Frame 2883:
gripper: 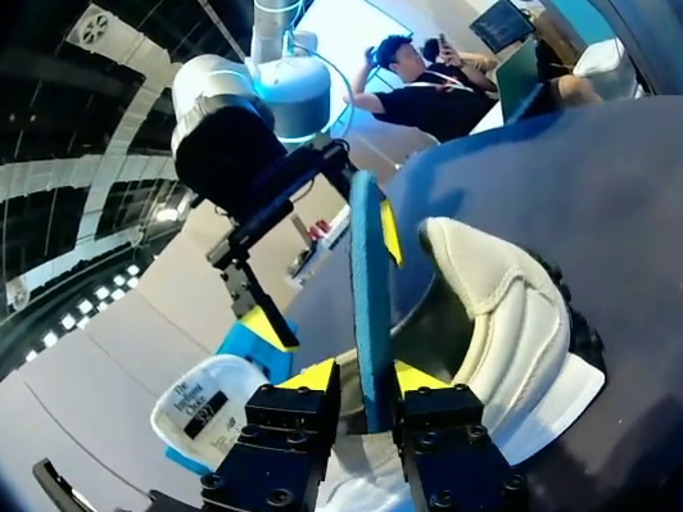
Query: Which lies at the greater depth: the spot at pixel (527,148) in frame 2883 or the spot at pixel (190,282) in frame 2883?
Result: The spot at pixel (190,282) in frame 2883
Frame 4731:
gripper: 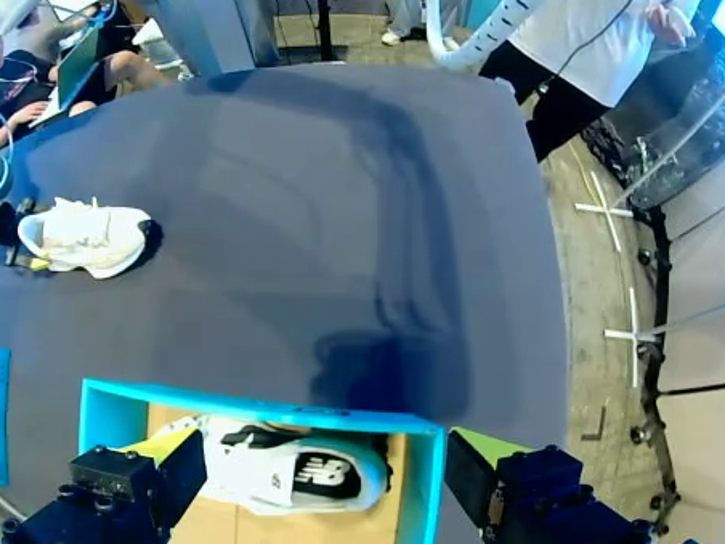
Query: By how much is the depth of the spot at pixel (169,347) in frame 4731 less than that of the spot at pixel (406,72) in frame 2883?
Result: 760 mm
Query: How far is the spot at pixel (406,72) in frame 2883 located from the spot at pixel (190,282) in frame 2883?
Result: 2383 mm
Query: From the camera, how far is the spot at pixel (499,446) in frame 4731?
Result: 85 mm
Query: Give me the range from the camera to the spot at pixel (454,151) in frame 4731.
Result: 534 mm
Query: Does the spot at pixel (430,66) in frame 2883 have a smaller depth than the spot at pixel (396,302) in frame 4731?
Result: Nope
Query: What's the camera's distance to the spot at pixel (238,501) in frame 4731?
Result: 269 mm
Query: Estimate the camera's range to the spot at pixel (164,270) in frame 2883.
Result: 2166 mm
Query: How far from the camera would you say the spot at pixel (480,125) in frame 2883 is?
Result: 967 mm
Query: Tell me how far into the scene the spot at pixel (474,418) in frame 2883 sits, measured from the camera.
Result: 65 mm
